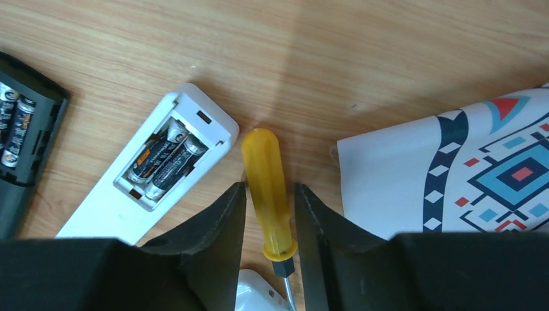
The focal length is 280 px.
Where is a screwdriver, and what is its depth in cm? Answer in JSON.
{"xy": [259, 144], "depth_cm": 12.8}
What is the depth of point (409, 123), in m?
0.116
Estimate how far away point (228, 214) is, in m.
0.097
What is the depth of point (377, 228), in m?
0.154
